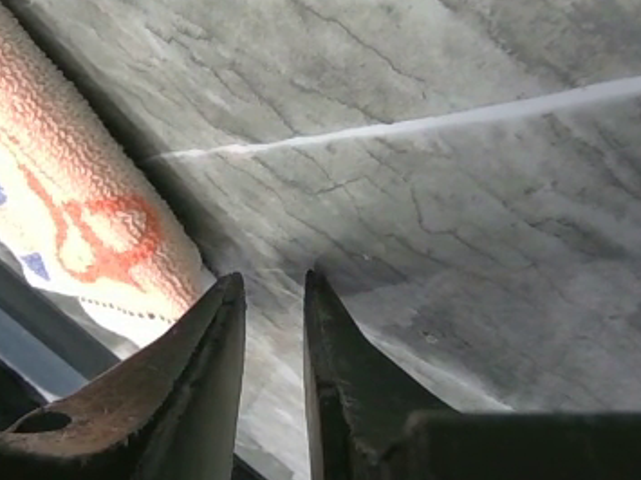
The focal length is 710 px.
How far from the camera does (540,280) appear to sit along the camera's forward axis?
0.342ft

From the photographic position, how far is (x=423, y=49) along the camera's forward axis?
0.083 m

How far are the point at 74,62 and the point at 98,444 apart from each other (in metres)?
0.095

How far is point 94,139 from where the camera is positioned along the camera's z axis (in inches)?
5.71

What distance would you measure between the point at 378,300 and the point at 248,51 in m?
0.059

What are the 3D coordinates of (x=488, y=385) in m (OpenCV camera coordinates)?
(0.032, 0.028, 0.140)

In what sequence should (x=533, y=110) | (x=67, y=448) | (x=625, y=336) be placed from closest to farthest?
(x=67, y=448) < (x=533, y=110) < (x=625, y=336)

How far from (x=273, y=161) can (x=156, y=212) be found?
43mm

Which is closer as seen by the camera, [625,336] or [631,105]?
[631,105]

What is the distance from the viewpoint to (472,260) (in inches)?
4.35

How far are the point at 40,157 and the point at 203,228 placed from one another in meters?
0.039

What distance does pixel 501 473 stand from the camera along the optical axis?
0.109 ft

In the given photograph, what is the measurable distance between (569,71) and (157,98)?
0.258ft

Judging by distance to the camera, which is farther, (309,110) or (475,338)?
(475,338)

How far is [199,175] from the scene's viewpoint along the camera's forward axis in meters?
0.143

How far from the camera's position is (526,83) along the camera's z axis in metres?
0.078

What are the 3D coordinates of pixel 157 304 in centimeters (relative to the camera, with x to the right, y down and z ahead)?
(-3.8, 1.5, 16.6)

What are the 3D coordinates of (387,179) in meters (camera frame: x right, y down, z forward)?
(0.010, -0.009, 0.107)

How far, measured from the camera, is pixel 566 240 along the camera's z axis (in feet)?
0.310

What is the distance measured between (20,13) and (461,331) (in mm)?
104

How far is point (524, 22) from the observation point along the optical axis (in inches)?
2.83

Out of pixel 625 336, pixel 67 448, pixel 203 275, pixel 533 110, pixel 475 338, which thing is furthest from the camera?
pixel 203 275

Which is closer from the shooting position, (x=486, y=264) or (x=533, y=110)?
(x=533, y=110)
